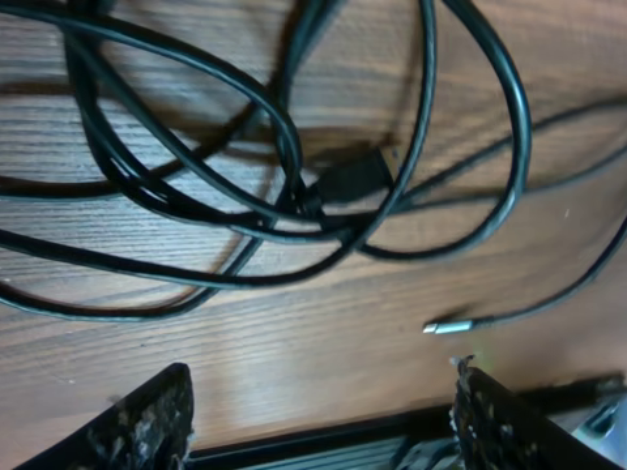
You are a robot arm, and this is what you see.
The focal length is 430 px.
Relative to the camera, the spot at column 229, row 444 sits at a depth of 330 millimeters.
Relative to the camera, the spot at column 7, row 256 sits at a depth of 164 millimeters.
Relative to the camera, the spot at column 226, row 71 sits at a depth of 126 millimeters.
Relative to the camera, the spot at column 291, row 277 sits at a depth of 203 millimeters.
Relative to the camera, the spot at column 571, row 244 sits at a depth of 239 millimeters.
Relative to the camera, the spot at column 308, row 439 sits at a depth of 347 millimeters.
